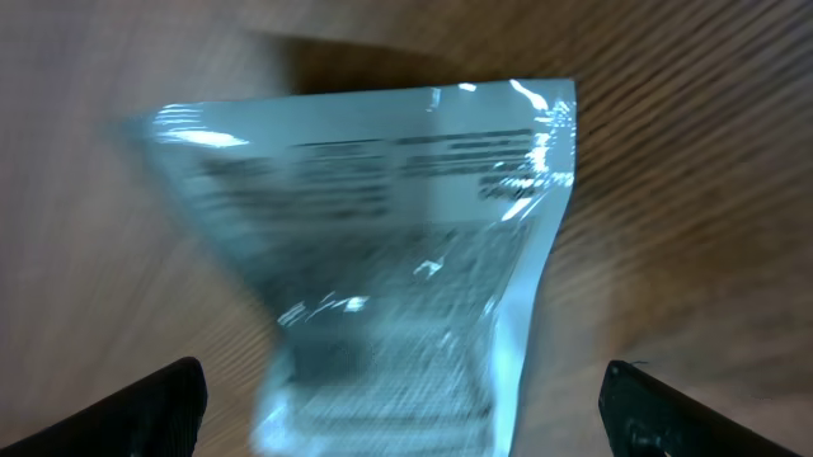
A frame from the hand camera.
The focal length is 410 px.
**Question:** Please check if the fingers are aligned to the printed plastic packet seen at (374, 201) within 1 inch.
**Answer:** no

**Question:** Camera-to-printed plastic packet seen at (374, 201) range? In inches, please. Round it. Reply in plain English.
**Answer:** Depth: 3 inches.

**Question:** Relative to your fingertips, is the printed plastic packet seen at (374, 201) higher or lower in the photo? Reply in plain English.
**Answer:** In the photo, the printed plastic packet seen at (374, 201) appears higher than the fingertips.

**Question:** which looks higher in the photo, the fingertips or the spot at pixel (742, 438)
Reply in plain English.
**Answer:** In the photo, the fingertips appear higher than the spot at pixel (742, 438).

